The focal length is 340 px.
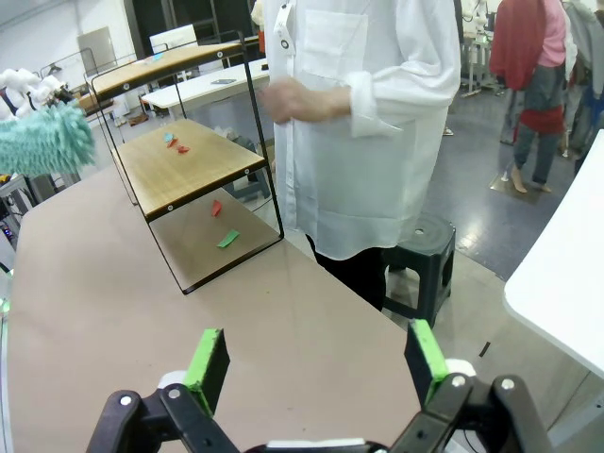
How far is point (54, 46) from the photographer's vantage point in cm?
367.8

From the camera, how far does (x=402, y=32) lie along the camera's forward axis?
1.557ft

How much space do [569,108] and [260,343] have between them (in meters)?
3.129

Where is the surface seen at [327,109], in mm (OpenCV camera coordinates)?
(39, -198, 507)

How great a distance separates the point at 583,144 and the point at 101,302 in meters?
3.499

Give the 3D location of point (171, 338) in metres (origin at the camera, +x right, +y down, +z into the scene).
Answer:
(-0.197, 0.154, 0.467)

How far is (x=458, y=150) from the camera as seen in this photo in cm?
263.5

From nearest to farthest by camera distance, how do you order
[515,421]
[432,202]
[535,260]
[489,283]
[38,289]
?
[515,421], [535,260], [38,289], [489,283], [432,202]

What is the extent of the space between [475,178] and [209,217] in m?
2.180

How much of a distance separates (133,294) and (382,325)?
0.424 metres

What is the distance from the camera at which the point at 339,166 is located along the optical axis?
653 millimetres

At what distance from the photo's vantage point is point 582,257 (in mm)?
467

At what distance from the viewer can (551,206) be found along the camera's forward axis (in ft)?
6.216

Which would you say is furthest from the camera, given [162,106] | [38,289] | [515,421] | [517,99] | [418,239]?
[517,99]

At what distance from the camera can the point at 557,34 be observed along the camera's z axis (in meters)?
1.299

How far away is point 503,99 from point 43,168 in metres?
4.673

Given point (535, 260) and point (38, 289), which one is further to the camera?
point (38, 289)

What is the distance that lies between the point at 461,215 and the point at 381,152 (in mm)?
1613

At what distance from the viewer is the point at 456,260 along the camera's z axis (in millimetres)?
1628

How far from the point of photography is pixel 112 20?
4.203 meters

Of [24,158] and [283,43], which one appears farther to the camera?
[283,43]

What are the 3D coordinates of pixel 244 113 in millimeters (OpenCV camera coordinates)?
(-652, -1367, 3620)

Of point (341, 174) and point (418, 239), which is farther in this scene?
point (418, 239)
